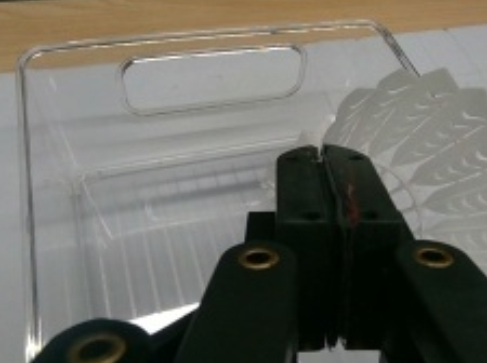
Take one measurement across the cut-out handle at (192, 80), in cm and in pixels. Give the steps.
Real span ≈ 11.2 cm
Edge pixels: (125, 88), (301, 68)
Apparent span = √((301 - 125)² + (88 - 68)²) = 177 px
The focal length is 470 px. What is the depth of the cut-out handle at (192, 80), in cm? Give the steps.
Depth = focal length · real span / apparent span = 470 · 11.2 / 177 = 29.7 cm
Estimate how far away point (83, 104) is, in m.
0.266
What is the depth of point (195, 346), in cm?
6.0
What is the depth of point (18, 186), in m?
0.232
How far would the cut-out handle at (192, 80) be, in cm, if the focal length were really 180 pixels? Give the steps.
Depth = focal length · real span / apparent span = 180 · 11.2 / 177 = 11.4 cm
